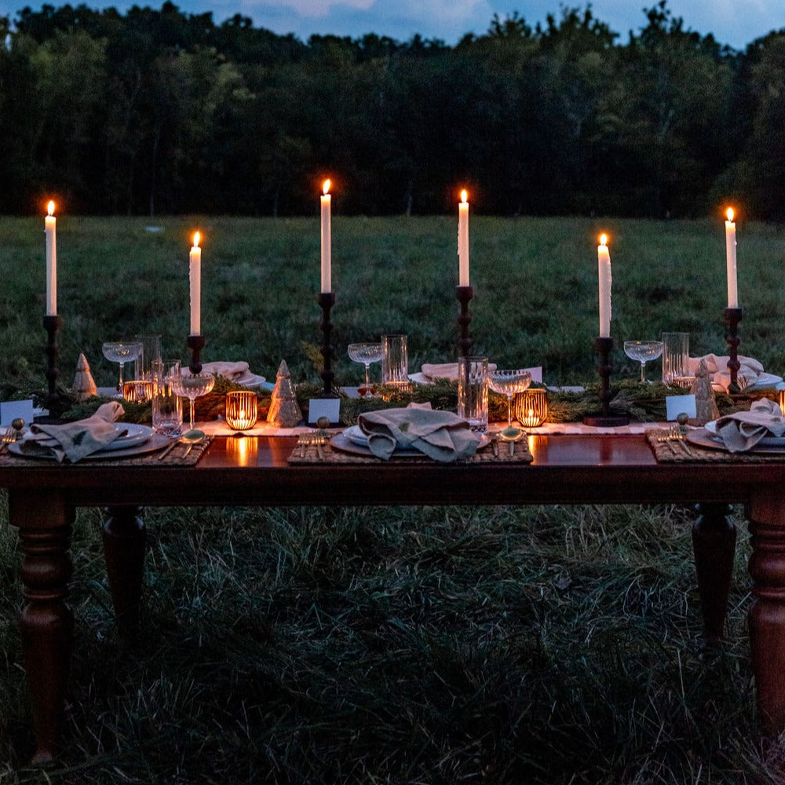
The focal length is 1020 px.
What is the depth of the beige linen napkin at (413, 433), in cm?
207.0
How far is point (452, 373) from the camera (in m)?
3.12
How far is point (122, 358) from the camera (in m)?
2.87
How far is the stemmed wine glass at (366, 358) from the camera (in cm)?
276.1
